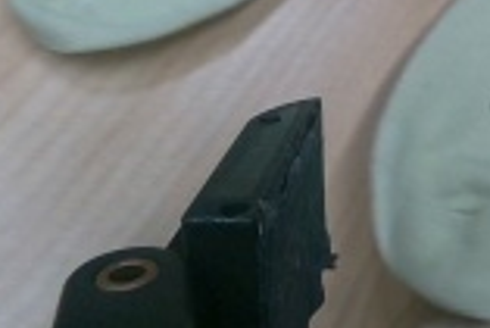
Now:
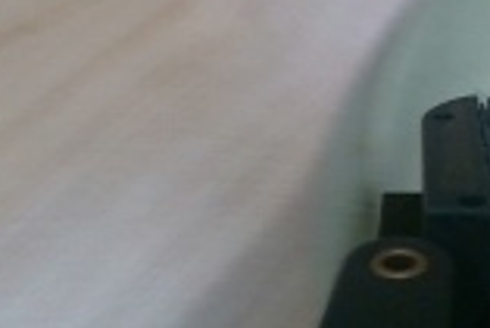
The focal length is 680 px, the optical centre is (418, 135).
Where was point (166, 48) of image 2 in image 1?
out of view
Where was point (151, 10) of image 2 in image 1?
out of view
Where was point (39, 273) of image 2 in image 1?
out of view
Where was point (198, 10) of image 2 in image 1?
out of view
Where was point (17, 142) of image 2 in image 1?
out of view
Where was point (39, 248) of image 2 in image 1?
out of view
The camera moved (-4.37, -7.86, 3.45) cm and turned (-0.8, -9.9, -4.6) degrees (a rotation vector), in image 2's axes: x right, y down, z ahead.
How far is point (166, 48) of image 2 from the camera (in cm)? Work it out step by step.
In image 1: out of view, so can't triangulate
Depth: about 17.5 cm
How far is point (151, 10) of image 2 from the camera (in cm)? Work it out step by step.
In image 1: out of view, so can't triangulate
Depth: about 17.9 cm
